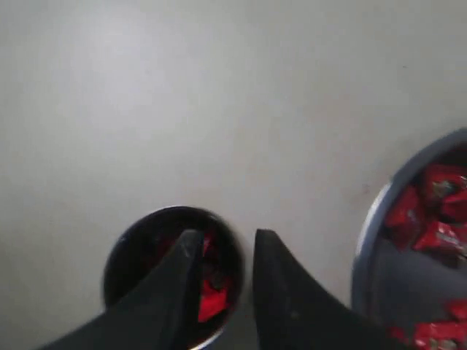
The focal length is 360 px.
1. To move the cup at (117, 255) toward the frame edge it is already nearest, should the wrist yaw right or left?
right
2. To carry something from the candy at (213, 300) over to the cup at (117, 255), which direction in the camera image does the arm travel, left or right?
left
